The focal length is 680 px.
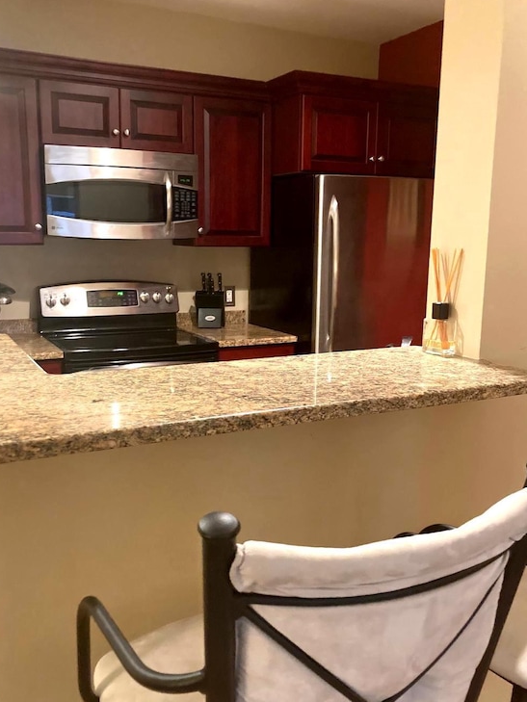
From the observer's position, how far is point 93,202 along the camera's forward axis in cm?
309

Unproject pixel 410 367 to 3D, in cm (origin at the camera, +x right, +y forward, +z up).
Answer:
(33, 152, -4)

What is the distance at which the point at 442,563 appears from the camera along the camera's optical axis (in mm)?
780

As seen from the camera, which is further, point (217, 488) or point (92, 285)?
point (92, 285)

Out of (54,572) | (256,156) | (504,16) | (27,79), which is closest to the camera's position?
(54,572)

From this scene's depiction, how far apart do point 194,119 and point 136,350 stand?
3.82 ft

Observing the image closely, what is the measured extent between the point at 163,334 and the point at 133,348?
0.37m

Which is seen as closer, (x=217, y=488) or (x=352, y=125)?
(x=217, y=488)

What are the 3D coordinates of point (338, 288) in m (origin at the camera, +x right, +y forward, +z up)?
(0.35, 3.24, 0.29)

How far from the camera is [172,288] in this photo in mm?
3562

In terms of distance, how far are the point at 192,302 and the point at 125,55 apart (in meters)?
1.28

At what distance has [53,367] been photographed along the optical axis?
9.37ft

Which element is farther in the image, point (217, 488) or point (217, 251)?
point (217, 251)

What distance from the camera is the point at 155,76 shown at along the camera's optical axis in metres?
3.17

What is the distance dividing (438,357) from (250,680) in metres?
1.04

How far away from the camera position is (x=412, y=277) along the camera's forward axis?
11.2 feet

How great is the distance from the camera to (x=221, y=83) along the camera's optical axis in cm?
332

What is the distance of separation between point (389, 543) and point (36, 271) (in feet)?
9.67

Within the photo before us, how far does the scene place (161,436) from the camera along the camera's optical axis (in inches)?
40.8

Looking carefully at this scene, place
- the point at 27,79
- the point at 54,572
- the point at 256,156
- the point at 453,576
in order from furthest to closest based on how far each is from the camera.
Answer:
the point at 256,156 > the point at 27,79 > the point at 54,572 > the point at 453,576

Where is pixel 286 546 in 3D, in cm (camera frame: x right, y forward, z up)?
(2, 71, -20)

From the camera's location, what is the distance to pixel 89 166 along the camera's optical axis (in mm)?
3042

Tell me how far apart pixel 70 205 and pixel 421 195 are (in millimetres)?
1671
